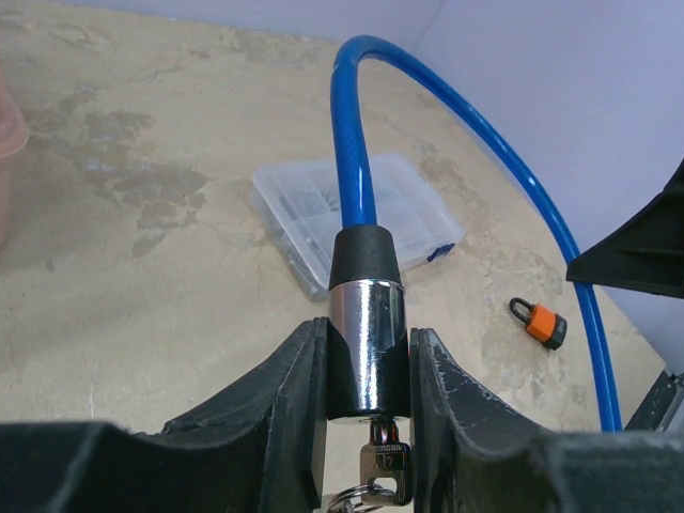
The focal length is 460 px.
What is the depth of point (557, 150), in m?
0.74
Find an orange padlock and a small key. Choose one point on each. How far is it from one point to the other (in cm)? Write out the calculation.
Orange padlock: at (545, 325), depth ≈ 53.0 cm
Small key: at (385, 460), depth ≈ 11.8 cm
Offset across the image ≈ 17.6 cm
Depth offset = 53.0 - 11.8 = 41.2 cm
Straight-line distance = sqrt(offset across the image^2 + depth offset^2) = sqrt(17.6^2 + 41.2^2) = 44.8 cm
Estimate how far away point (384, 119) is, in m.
0.68
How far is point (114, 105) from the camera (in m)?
0.44
